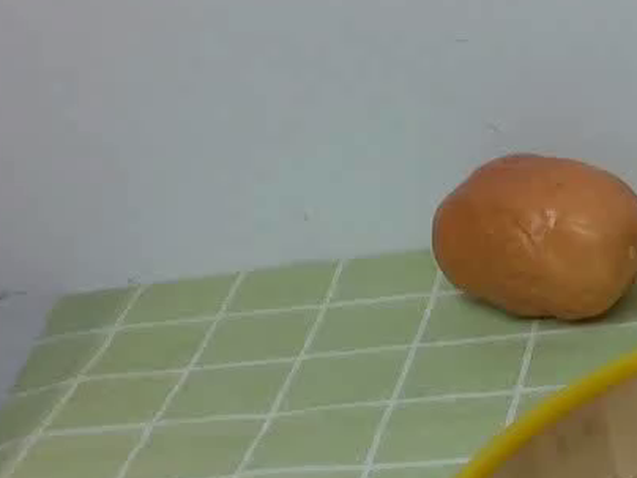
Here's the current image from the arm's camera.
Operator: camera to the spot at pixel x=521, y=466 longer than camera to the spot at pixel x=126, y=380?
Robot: no
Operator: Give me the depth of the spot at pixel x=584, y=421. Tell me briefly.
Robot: Looks like 40.5 cm.
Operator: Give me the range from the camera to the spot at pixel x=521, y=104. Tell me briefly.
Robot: Estimated at 57.7 cm.
